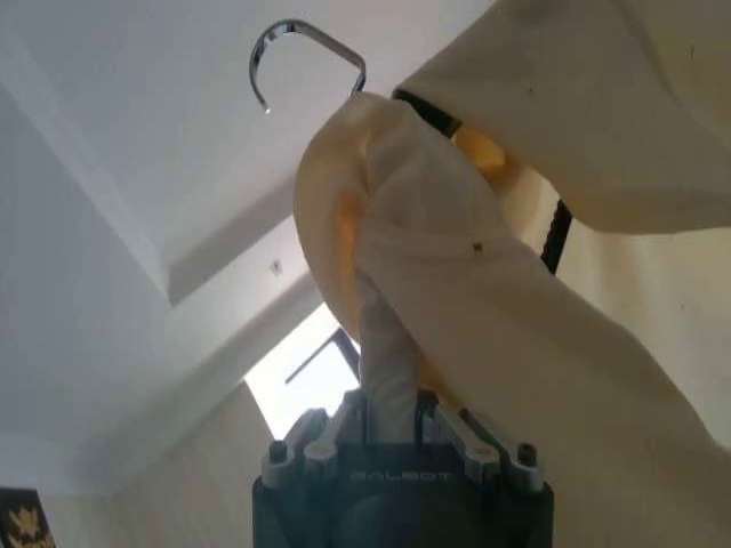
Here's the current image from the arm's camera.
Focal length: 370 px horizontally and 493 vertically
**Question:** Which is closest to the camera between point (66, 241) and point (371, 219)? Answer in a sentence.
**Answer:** Point (371, 219) is nearer.

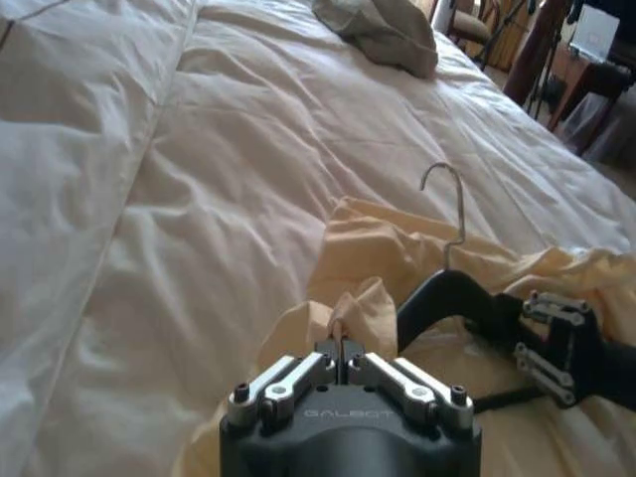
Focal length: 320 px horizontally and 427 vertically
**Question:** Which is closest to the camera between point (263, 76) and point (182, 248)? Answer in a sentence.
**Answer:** Point (182, 248) is nearer.

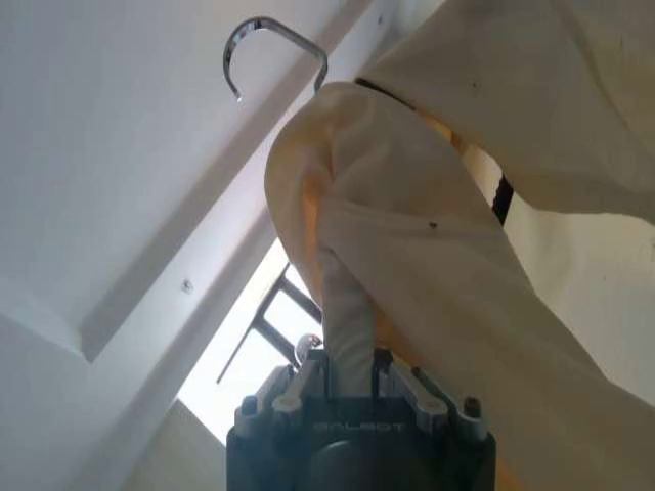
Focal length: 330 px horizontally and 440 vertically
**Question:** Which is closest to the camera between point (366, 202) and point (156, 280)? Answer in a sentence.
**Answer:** Point (366, 202) is nearer.

